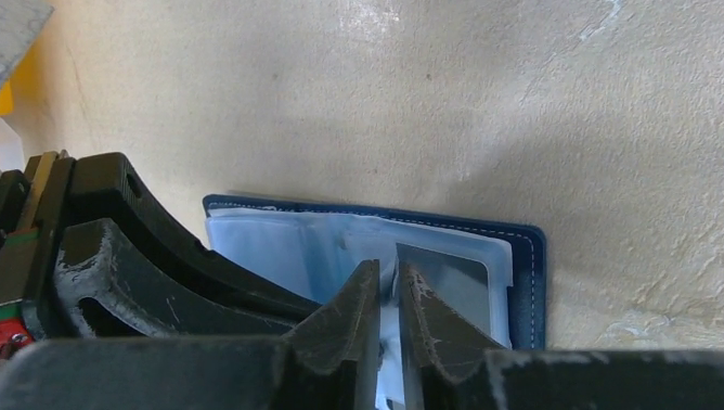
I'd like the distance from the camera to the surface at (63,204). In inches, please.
4.8 in
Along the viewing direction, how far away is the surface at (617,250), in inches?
5.3 in
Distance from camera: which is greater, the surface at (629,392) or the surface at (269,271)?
the surface at (269,271)
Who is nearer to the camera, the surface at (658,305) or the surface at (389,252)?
the surface at (658,305)
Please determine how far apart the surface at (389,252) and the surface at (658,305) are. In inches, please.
3.6 in
